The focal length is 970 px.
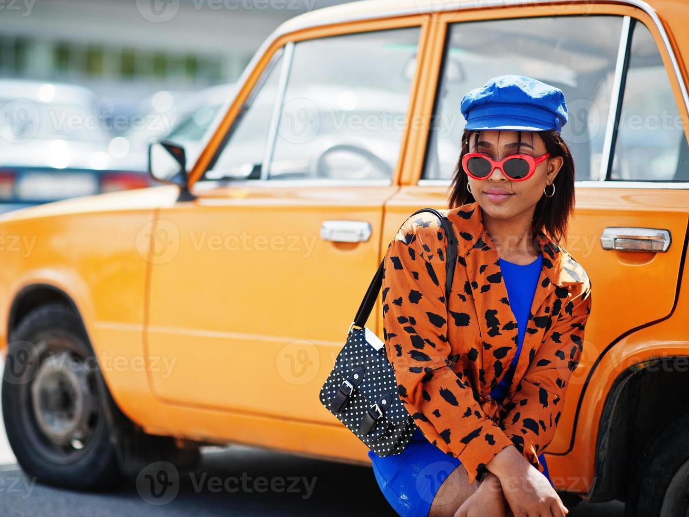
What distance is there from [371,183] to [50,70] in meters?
28.6

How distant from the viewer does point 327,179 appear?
12.5 feet

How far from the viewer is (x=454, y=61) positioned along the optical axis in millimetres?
3535

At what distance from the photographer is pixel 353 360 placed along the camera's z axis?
2.55m

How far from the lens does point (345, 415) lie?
255 centimetres

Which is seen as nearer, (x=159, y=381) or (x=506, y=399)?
(x=506, y=399)

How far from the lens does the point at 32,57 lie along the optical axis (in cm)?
2967

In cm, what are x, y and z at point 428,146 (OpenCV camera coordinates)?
(31, -40, 351)

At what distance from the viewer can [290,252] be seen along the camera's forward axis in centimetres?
359

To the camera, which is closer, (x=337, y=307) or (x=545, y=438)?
(x=545, y=438)

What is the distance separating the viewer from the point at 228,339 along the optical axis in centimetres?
375

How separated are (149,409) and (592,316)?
202cm

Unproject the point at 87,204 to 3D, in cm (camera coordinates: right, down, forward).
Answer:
(-118, -25, 445)

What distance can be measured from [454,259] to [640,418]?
1.00 metres

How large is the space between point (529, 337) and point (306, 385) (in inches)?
48.4

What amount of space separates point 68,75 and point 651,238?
2967 cm

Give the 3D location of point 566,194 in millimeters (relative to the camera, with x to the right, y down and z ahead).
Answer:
(608, -174, 2660)

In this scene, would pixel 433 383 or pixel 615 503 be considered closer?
pixel 433 383

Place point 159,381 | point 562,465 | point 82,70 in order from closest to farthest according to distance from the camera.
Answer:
point 562,465
point 159,381
point 82,70

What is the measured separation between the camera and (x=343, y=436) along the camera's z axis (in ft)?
11.4

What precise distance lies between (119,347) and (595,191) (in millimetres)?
2148

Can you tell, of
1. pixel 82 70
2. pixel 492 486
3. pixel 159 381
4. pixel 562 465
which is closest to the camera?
pixel 492 486

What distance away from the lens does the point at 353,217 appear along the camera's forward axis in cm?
345
